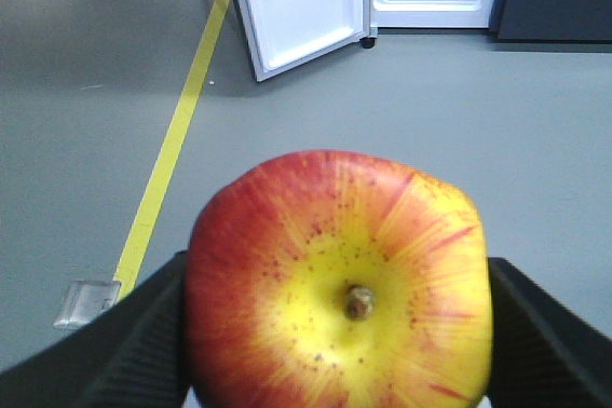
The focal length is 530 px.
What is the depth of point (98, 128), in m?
1.52
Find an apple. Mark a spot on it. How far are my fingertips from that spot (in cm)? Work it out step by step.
Where the fingertips would meet: at (344, 293), depth: about 12.0 cm
Apple: at (339, 301), depth: about 10.6 cm
Ahead = object depth - fingertip depth = 10.6 - 12.0 = -1.4 cm
Right of the fingertips: about -0.1 cm
Down from the fingertips: about -0.2 cm
Straight-line distance = sqrt(ahead^2 + right^2 + down^2) = sqrt((-1.4)^2 + (-0.1)^2 + (-0.2)^2) = 1.4 cm
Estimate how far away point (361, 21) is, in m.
1.57
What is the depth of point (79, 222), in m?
1.32
